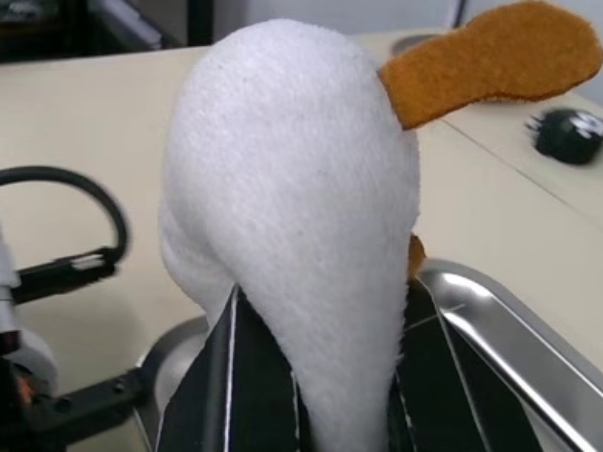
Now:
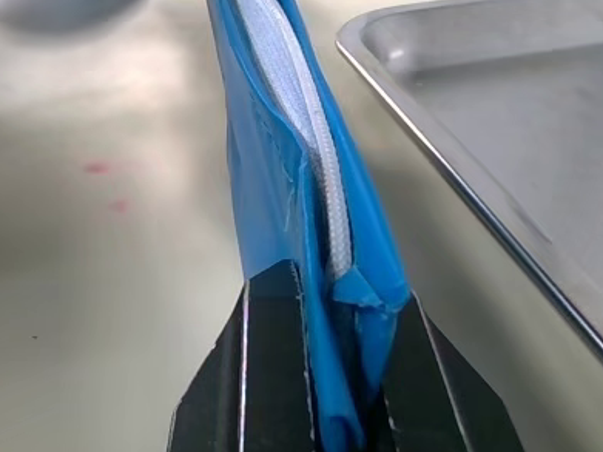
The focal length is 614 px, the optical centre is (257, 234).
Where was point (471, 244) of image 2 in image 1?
out of view
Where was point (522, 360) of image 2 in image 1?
out of view
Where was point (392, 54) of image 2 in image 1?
hidden
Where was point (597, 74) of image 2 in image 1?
hidden
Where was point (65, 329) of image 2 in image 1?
out of view
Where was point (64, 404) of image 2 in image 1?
out of view
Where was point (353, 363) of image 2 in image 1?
on the gripper
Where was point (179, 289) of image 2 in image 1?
out of view
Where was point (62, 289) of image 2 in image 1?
out of view
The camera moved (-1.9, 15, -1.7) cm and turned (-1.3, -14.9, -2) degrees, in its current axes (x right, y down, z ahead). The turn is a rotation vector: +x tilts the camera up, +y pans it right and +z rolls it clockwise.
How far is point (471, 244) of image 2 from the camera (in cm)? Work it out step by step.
In image 1: out of view, so can't triangulate
Estimated depth ≈ 19.7 cm
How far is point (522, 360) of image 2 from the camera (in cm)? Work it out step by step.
In image 1: out of view, so can't triangulate
Estimated depth ≈ 16.0 cm
